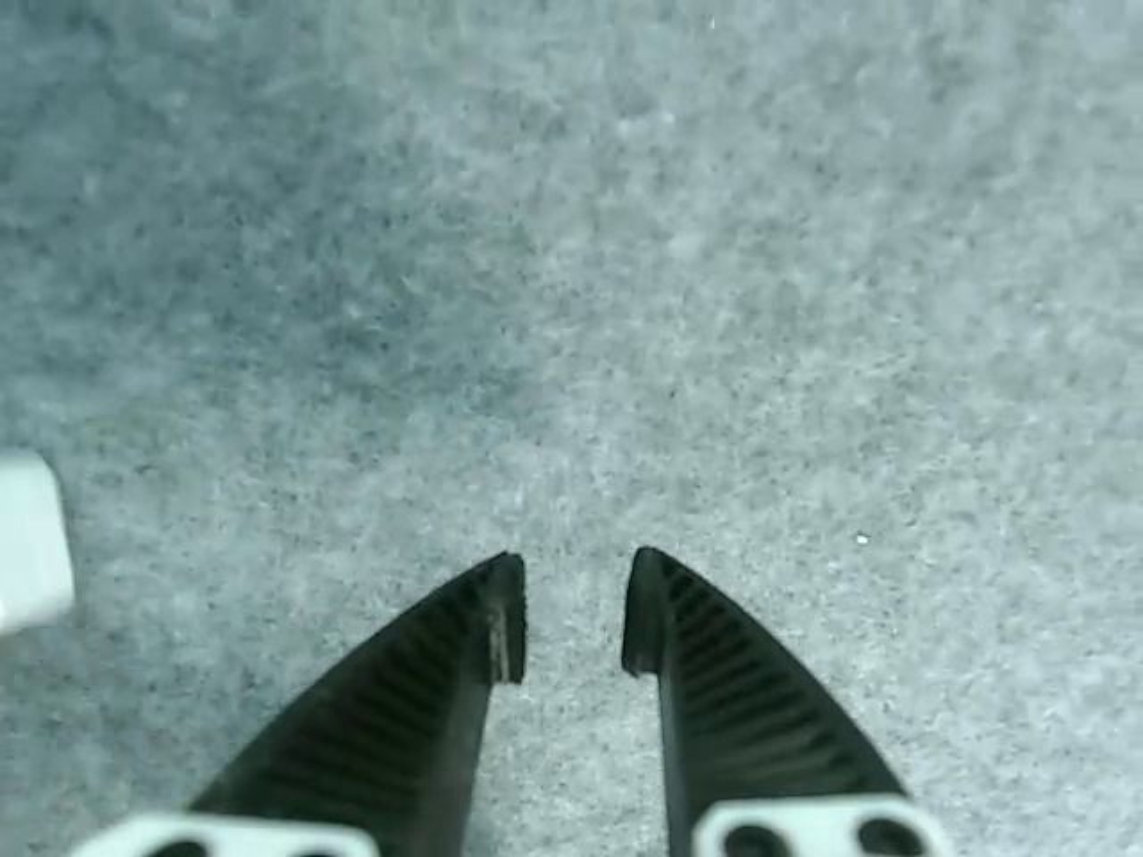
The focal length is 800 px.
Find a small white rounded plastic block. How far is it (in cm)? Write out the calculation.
Location: (27, 534)
Opposite edges: (37, 454), (37, 624)
Span in the image = 624 - 454 = 170 px
True span ~ 3.3 cm
Depth = focal length * true span / span in the image = 800 * 3.3 / 170 = 15.5 cm
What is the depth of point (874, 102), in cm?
14.1
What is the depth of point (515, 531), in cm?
16.2
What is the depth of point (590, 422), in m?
0.155
